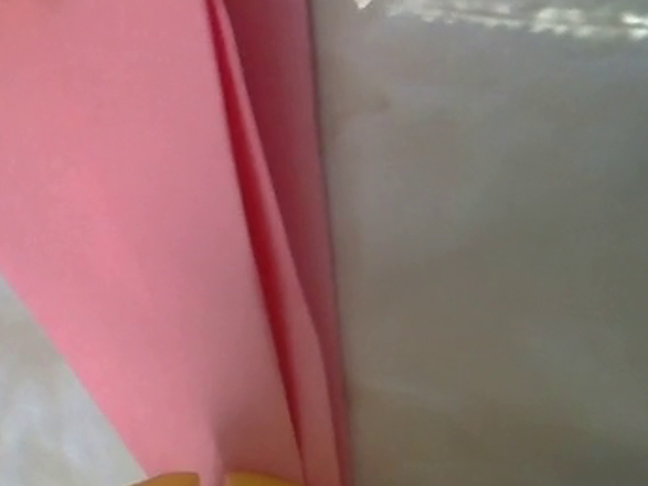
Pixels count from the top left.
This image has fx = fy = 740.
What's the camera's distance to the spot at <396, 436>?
About 7.7 cm
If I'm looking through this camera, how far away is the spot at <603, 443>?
About 6.6 cm
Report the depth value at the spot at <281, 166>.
About 7.5 cm
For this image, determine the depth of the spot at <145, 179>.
About 8.5 cm
